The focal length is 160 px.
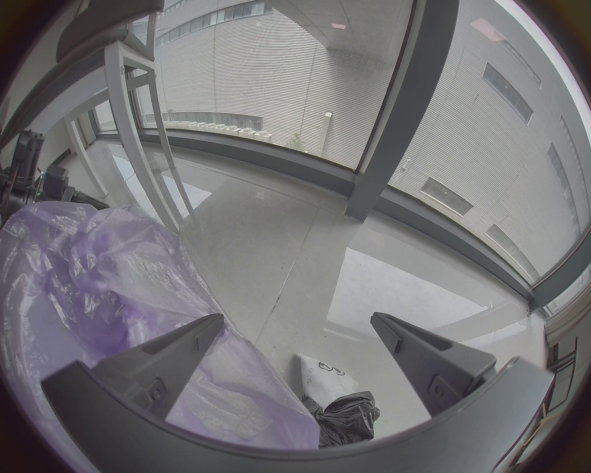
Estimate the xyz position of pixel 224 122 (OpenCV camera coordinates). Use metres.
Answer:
(-0.298, -0.476, 0.539)

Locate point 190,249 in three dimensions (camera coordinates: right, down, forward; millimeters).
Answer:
(-245, 29, 328)

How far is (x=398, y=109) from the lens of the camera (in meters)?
0.220

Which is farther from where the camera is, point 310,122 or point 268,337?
point 310,122

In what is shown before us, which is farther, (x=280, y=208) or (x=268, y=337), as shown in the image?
(x=280, y=208)

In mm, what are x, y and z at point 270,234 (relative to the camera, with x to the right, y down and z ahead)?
(-62, -7, 382)

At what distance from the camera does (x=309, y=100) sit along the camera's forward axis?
0.397 metres

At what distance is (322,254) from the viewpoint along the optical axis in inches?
14.40

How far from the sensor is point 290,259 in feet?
1.143

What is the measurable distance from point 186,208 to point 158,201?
13.5 centimetres

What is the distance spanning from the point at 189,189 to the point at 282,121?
0.386 meters

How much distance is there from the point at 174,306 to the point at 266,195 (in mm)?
369

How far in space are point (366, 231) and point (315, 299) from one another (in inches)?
9.62

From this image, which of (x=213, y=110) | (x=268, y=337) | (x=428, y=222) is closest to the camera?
(x=268, y=337)

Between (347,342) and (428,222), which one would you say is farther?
(428,222)

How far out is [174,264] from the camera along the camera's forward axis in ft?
0.988

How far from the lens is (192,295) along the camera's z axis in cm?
27.2

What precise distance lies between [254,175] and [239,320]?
1.470 feet

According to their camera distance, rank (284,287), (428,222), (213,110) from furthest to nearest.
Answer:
1. (213,110)
2. (428,222)
3. (284,287)

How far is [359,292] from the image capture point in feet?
1.048

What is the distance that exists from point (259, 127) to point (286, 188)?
27.9 centimetres

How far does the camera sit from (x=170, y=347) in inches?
1.79

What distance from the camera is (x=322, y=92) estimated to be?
0.365 m
